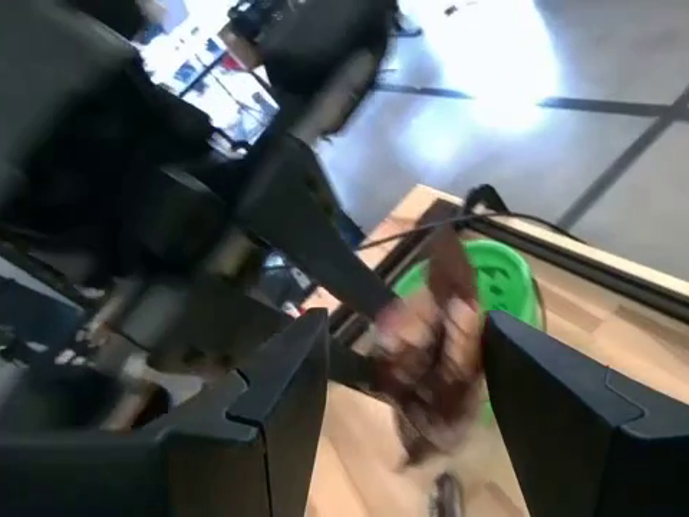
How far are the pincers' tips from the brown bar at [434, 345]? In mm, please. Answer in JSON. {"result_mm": 5}
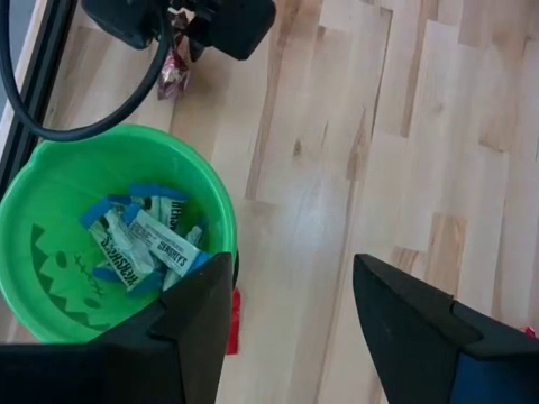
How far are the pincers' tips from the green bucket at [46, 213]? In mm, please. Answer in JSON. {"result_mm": 254}
